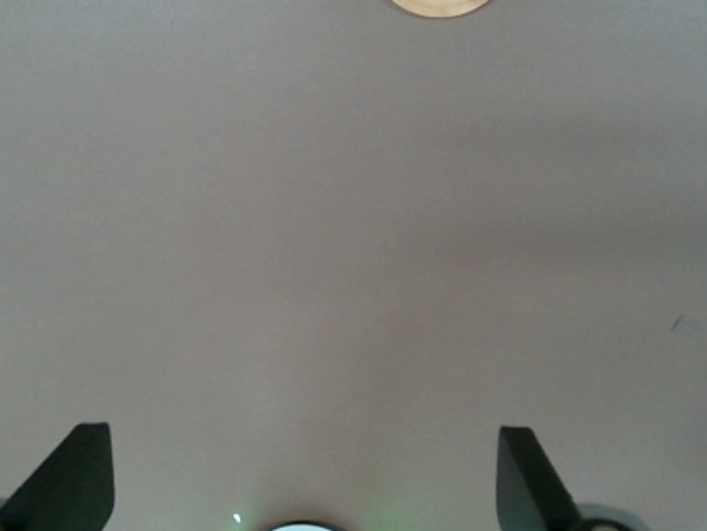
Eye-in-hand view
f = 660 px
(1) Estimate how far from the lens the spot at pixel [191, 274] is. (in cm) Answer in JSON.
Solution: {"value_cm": 66.4}
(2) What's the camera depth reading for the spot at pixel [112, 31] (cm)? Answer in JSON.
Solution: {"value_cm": 58.7}
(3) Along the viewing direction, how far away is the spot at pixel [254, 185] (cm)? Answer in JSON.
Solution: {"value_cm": 63.2}
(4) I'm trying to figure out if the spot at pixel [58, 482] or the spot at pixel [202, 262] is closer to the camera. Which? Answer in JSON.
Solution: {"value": "spot at pixel [58, 482]"}
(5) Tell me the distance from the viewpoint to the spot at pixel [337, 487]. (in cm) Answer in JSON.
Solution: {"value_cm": 74.4}
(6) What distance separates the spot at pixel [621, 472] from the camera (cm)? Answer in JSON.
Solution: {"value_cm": 72.9}
